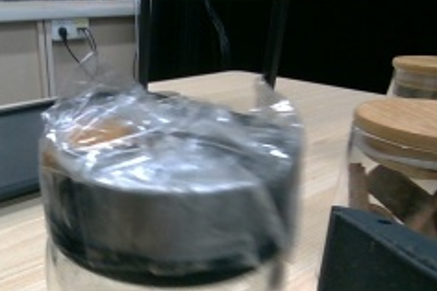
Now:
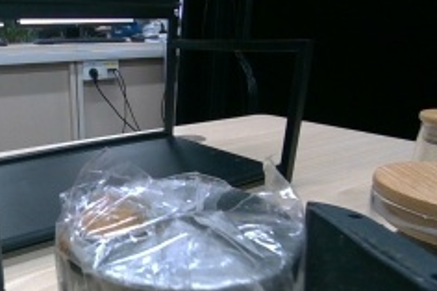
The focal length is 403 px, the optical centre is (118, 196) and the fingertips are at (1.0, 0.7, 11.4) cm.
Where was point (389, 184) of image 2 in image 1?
[371, 118]
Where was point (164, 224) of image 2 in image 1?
[155, 138]
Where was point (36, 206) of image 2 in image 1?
[10, 161]
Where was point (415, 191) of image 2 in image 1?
[396, 123]
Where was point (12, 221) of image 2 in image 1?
out of view
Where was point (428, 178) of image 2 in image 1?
[407, 112]
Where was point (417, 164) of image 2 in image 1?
[396, 101]
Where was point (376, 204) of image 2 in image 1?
[356, 141]
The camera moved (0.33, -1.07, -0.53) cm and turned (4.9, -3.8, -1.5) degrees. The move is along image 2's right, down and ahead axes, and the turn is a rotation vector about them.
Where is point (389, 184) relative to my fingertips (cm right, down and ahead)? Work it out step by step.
Same point in image 1: (371, 118)
Lens distortion: small
Corrected for the turn = (371, 118) rotated by (-4.9, 3.8, 1.5) degrees = (408, 158)
Disparity in y = 158 - 184 = -26 px
Pixels from centre = 158 - 196 = -38 px
Depth = (focal length × move down - pixels from centre × move ahead) / disparity = (403 × (-1.07) - (-38) × (-0.53)) / (-26) = (-431.21 - 20.14) / (-26) = -451.35 / (-26) = 17.4 cm
Right of the camera ≈ 11.9 cm
Down from the camera ≈ -0.5 cm
From the fingertips = (right, down, depth) - fingertips = (11.9, -0.5, 17.4) - (1.0, 0.7, 11.4) = (10.9, -1.2, 6.0) cm
Is that point where the fingertips would close? no
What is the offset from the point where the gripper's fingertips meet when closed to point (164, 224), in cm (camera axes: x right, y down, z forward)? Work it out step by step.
Same point in image 1: (155, 138)
Lens distortion: small
Corrected for the turn = (155, 138) rotated by (-4.9, 3.8, 1.5) degrees = (183, 174)
Disparity in y = 174 - 224 = -50 px
Pixels from centre = 174 - 196 = -22 px
Depth = (focal length × move down - pixels from centre × move ahead) / disparity = (403 × (-1.07) - (-22) × (-0.53)) / (-50) = (-431.21 - 11.66) / (-50) = -442.87 / (-50) = 8.9 cm
Right of the camera = (x - centre x) × depth / focal length = (164 - 118) × 8.9 / 403 = 1.0 cm
Down from the camera = (y - centre y) × depth / focal length = (224 - 196) × 8.9 / 403 = 0.6 cm
From the fingertips = (right, down, depth) - fingertips = (1.0, 0.6, 8.9) - (1.0, 0.7, 11.4) = (0.0, -0.1, -2.5) cm
Is that point where the fingertips would close? yes
